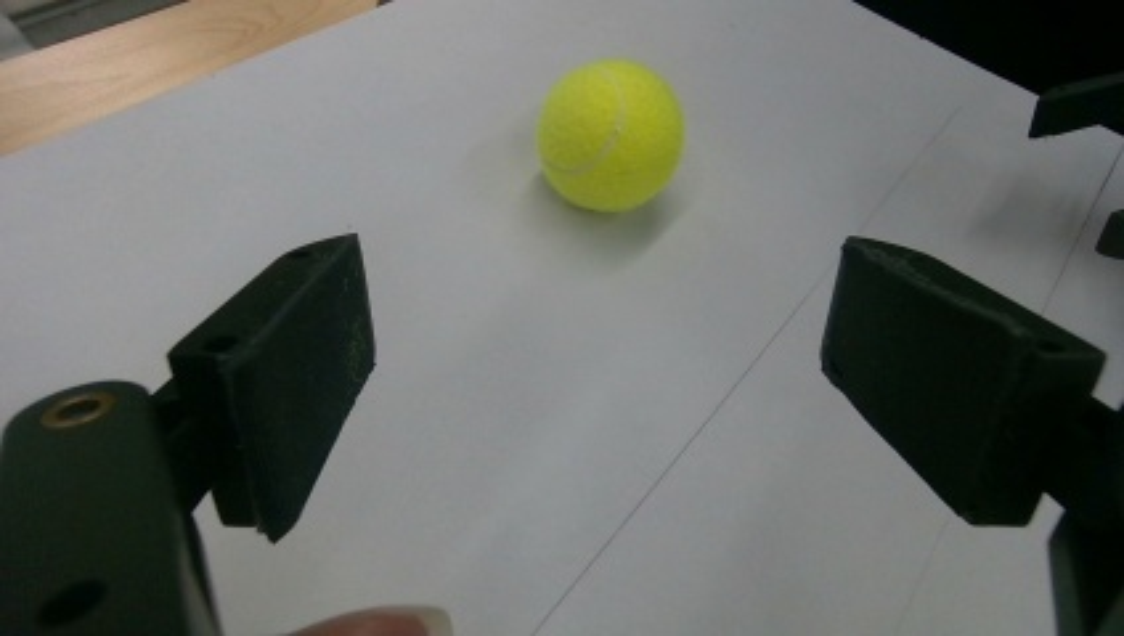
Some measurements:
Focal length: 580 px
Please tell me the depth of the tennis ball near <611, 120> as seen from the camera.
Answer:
It's 23.1 centimeters away.
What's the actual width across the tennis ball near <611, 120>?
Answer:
It's about 6.1 centimeters across.
